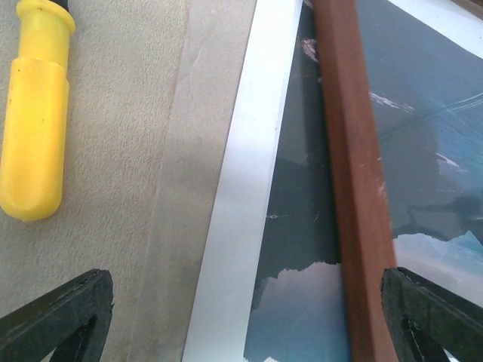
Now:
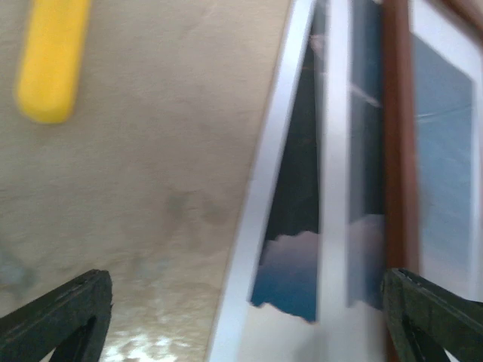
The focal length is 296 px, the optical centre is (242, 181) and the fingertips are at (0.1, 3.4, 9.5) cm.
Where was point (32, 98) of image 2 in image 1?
[15, 196]
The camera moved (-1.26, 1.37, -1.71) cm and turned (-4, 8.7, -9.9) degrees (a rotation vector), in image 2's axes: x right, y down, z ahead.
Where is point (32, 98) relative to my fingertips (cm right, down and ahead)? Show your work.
In image 1: (15, 196)
Lens distortion: small
Corrected for the turn = (15, 196) rotated by (4, -8.7, 9.9) degrees = (-65, 127)
Shift in x = -65 - 32 = -97 px
Pixels from centre = -65 - 242 = -307 px
Depth = (focal length * move right - pixels from centre * move ahead) / shift = (296 * (-1.26) - (-307) * (-1.71)) / (-97) = (-372.96 - 524.97) / (-97) = -897.93 / (-97) = 9.3 cm
Right of the camera ≈ -6.7 cm
Down from the camera ≈ -2.7 cm
Offset = (right, down, depth) - fingertips = (-6.7, -2.7, 9.3) - (0.1, 3.4, 9.5) = (-6.8, -6.1, -0.2) cm
Between the fingers? no
